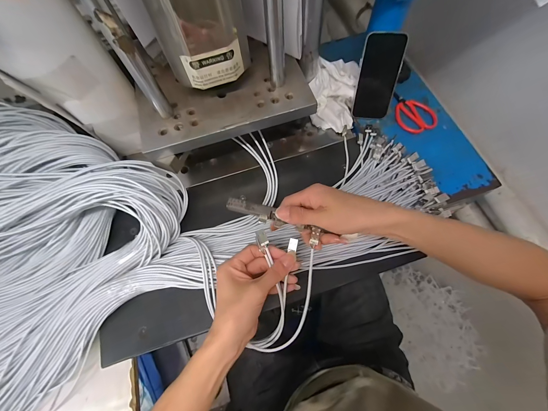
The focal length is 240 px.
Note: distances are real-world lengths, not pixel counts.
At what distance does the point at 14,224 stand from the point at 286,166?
450mm

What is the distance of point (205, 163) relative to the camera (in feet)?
1.61

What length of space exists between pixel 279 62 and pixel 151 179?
0.904 ft

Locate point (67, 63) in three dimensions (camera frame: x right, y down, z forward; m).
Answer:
(-0.273, -0.188, 0.319)

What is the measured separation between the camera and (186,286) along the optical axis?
1.227 ft

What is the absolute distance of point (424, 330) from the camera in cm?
86.6

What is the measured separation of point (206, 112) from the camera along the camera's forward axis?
389mm

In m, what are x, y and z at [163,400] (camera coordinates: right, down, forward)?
(-0.132, 0.233, 0.288)

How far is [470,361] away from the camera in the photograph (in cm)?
81.1

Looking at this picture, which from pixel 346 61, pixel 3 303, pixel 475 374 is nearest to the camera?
pixel 3 303

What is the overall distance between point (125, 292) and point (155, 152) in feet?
0.73

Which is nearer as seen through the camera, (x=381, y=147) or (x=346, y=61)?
(x=381, y=147)

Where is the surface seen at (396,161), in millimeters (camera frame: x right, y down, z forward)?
(225, -81, 442)

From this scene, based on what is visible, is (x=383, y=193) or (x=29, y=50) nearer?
(x=29, y=50)

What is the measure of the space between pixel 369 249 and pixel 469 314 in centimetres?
80.2

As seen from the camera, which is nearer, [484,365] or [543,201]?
[543,201]

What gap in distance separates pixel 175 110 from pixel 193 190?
143 millimetres

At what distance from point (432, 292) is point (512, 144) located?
59.4 centimetres

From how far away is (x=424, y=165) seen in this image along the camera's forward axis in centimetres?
41.9

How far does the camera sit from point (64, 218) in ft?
1.28

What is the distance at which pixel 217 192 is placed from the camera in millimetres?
468

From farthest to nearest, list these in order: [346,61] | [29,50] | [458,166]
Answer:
[346,61]
[458,166]
[29,50]

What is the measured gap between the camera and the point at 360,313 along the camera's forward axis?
0.55 metres
